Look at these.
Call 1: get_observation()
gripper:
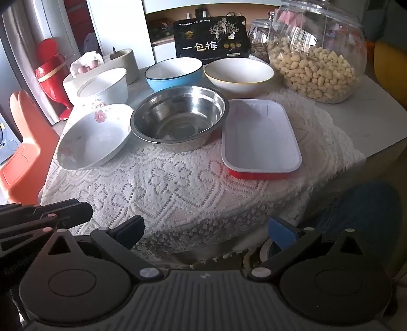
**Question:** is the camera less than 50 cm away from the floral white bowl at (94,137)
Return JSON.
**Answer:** {"estimate": true}

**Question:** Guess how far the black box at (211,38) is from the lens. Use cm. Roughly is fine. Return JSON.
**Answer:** {"estimate_cm": 50}

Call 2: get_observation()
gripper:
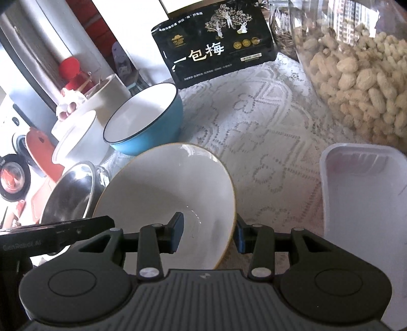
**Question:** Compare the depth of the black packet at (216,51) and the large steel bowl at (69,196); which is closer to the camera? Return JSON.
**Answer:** {"estimate": "large steel bowl"}

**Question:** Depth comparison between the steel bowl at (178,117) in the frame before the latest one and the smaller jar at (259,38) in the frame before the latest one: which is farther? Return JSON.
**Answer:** {"estimate": "smaller jar"}

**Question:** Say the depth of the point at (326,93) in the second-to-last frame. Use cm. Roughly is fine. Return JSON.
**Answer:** {"estimate_cm": 35}

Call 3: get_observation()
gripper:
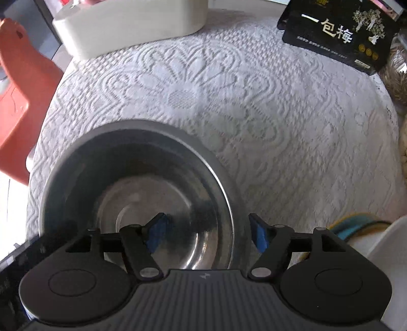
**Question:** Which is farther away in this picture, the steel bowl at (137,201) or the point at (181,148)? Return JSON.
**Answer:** {"estimate": "steel bowl at (137,201)"}

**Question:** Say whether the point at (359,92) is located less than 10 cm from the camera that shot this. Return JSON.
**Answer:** {"estimate": false}

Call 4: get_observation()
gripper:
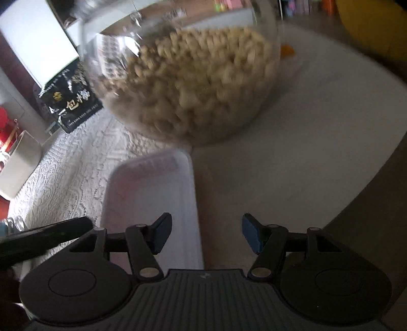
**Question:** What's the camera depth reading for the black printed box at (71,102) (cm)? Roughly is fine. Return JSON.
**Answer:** {"estimate_cm": 39}

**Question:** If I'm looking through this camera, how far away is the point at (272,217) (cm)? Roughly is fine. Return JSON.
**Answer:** {"estimate_cm": 19}

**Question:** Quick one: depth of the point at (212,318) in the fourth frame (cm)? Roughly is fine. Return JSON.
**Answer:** {"estimate_cm": 4}

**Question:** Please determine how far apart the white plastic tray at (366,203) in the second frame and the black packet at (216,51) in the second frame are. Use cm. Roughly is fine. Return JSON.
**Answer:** {"estimate_cm": 38}

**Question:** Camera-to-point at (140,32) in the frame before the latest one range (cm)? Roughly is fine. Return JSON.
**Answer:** {"estimate_cm": 22}

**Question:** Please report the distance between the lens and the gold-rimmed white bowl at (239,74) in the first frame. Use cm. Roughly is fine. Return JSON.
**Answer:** {"estimate_cm": 43}

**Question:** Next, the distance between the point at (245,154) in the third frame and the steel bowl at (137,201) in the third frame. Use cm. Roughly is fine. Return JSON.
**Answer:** {"estimate_cm": 12}

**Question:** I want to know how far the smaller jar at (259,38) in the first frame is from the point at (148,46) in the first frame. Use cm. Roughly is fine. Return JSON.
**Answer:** {"estimate_cm": 133}

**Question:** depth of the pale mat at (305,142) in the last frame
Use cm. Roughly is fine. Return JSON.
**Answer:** {"estimate_cm": 22}

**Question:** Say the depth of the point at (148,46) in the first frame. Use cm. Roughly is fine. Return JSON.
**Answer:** {"estimate_cm": 139}

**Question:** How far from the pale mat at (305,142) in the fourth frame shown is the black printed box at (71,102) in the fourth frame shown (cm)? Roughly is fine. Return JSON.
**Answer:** {"estimate_cm": 54}

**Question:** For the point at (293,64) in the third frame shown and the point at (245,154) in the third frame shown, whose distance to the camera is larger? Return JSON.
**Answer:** {"estimate": "point at (293,64) in the third frame shown"}

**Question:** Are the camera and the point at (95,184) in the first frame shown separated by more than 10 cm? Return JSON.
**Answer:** {"estimate": true}

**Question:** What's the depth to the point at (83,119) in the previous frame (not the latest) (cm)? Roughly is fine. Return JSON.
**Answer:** {"estimate_cm": 21}

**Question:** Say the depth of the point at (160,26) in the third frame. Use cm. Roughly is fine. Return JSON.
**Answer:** {"estimate_cm": 21}

